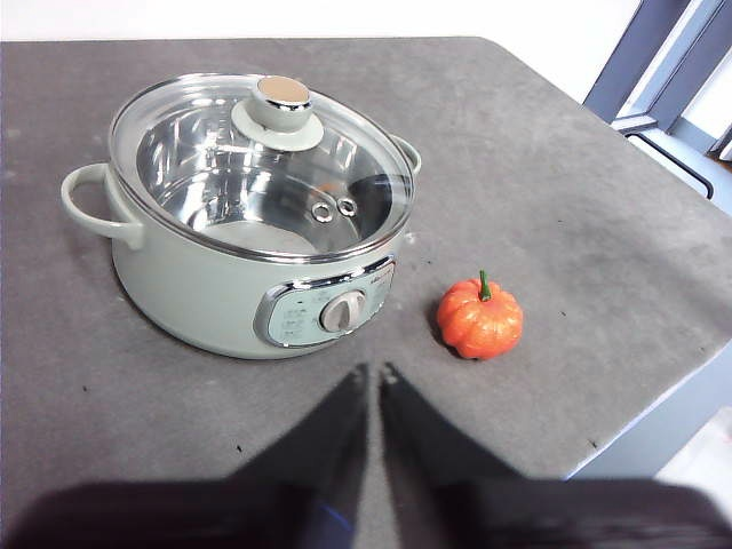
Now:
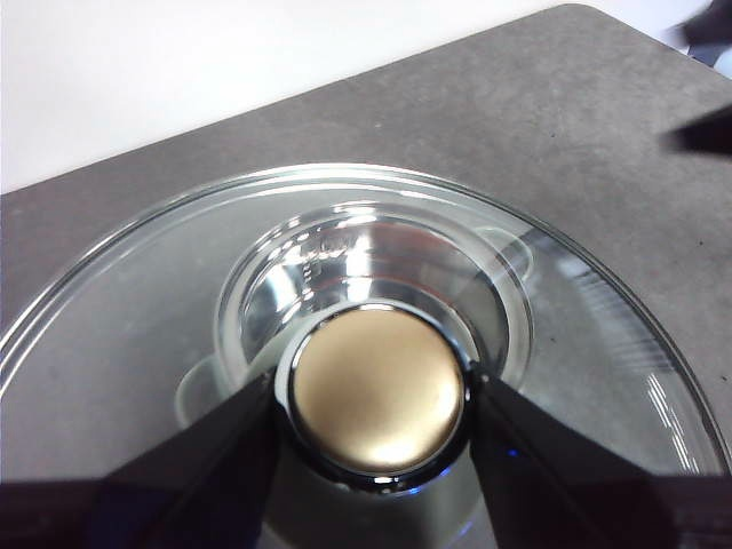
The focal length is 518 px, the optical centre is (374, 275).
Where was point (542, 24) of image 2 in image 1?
[456, 46]
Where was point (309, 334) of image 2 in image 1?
moved
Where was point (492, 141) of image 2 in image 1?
[400, 115]
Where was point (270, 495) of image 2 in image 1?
on the gripper
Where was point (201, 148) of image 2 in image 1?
[118, 55]
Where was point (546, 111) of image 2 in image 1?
[449, 105]
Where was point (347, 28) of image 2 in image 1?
out of view
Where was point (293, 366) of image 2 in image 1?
moved
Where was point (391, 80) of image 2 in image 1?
[317, 50]
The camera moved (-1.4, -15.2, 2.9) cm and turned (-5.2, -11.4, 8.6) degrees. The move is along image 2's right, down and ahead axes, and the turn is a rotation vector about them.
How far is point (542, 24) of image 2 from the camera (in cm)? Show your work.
Match in image 1: (456, 46)
Lens distortion: small
With the camera's turn undone = (456, 46) rotated by (5.2, 11.4, -8.6) degrees = (530, -45)
Parallax in y = -45 - 24 = -69 px
Pixels from centre = -45 - 275 = -320 px
Depth = (focal length * move down - pixels from centre * move ahead) / parallax = (518 * (-15.2) - (-320) * 2.9) / (-69) = (-7873.6 - (-928)) / (-69) = -6945.6 / (-69) = 100.7 cm
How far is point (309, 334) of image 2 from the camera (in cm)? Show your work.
Match in image 1: it moved, so can't triangulate
Depth by eye ~ 11.6 cm
